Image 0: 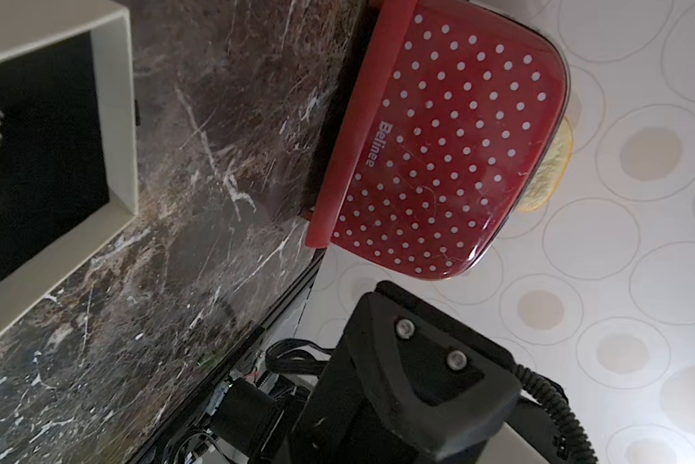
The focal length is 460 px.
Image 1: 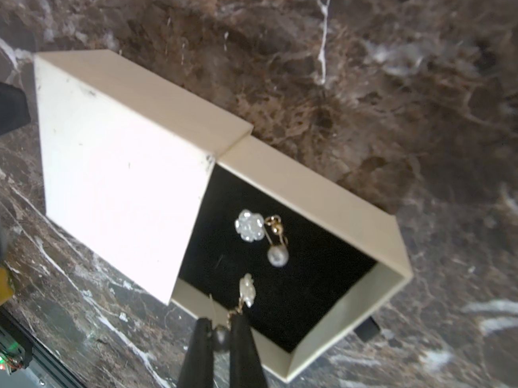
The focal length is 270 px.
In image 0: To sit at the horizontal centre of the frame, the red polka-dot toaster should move left.
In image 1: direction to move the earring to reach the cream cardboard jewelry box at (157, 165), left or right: left
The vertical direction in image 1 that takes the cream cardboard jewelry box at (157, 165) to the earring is down.
